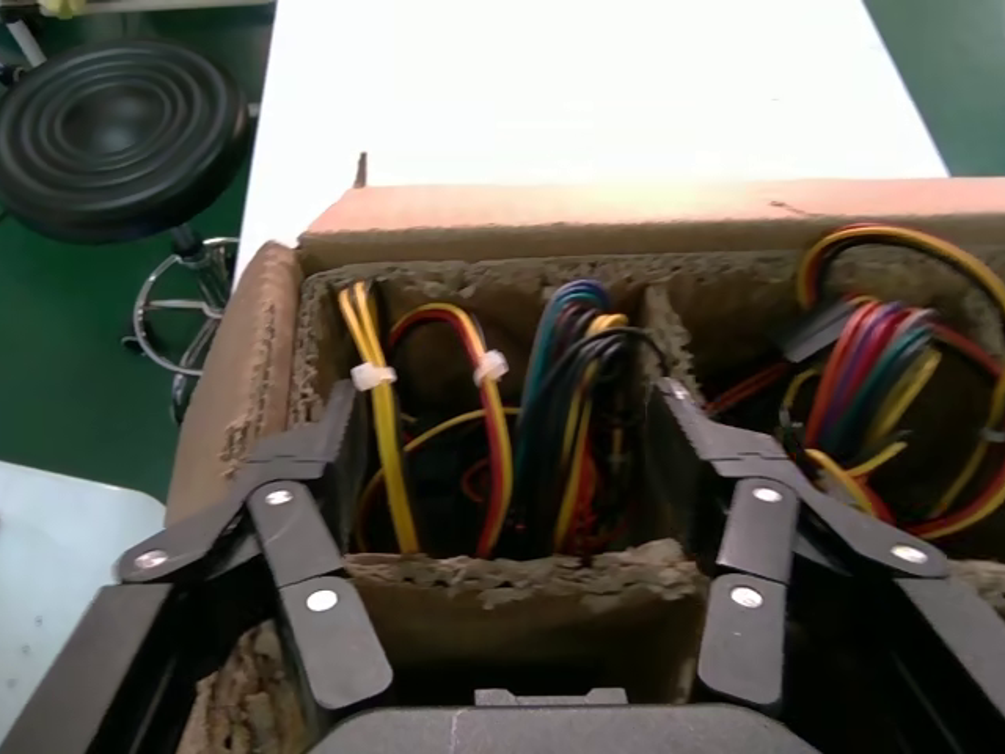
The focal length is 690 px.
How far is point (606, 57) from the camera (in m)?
0.667
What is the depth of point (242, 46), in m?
1.467
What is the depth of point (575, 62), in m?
0.663
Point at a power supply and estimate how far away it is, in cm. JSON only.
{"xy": [567, 426], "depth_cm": 16.4}
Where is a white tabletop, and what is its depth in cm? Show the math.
Pixel: (578, 80)
Edge pixels: (258, 138), (886, 50)
Size in the image = sqrt((886 - 258)^2 + (138 - 50)^2) = 634 px
Physical size: about 61.7 cm
Distance = focal length * physical size / size in the image = 690 * 61.7 / 634 = 67.1 cm
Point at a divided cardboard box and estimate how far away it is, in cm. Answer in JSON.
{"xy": [529, 603], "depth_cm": 15.9}
